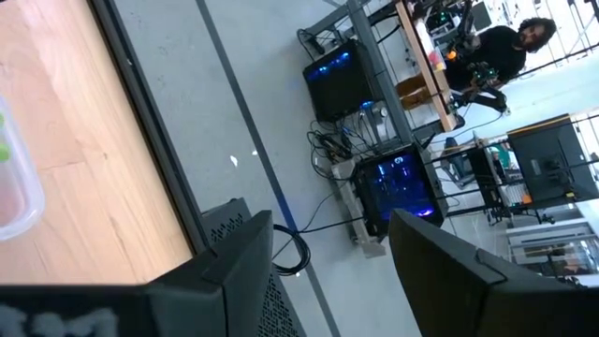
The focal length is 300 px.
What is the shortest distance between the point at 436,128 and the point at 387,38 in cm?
108.2

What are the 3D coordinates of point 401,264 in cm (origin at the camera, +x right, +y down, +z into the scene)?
(3.1, 2.9, 9.3)

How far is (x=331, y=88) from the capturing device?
2299mm

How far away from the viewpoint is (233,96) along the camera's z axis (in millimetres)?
1693

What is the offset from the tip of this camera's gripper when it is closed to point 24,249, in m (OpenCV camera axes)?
(-0.226, 0.043, 0.125)

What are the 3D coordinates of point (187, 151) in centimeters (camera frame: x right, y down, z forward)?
(-50.8, -8.7, 135.2)

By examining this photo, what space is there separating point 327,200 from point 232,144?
831 millimetres

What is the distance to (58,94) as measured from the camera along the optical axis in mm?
282

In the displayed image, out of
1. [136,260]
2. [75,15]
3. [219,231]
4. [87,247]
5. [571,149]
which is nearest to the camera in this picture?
[87,247]

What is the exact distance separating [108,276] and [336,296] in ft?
5.903

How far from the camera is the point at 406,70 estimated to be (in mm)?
3044

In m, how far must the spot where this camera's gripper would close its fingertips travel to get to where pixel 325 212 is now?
1.971

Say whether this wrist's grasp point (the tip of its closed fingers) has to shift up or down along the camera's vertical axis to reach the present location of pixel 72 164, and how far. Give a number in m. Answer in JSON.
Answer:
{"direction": "up", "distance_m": 0.024}

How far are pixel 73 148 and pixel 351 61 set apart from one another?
2137 mm

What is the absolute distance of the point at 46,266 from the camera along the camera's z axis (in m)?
0.241

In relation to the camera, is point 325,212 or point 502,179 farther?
point 502,179

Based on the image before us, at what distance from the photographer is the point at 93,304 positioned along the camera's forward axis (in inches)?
1.37

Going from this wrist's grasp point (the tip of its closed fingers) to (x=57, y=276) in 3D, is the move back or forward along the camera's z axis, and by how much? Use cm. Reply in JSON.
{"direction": "forward", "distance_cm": 13.5}

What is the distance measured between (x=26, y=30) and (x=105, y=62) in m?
0.064

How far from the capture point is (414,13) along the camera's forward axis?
2.200m

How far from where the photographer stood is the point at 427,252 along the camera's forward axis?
3.06 inches

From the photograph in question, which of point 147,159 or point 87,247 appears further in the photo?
point 147,159

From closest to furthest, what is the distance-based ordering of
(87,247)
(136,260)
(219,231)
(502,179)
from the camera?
(87,247) < (136,260) < (219,231) < (502,179)

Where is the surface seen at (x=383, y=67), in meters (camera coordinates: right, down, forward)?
(0.591, -0.742, 2.184)

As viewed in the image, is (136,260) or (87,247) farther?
(136,260)

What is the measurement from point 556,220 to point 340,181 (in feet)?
12.663

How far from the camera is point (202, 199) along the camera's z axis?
52.72 inches
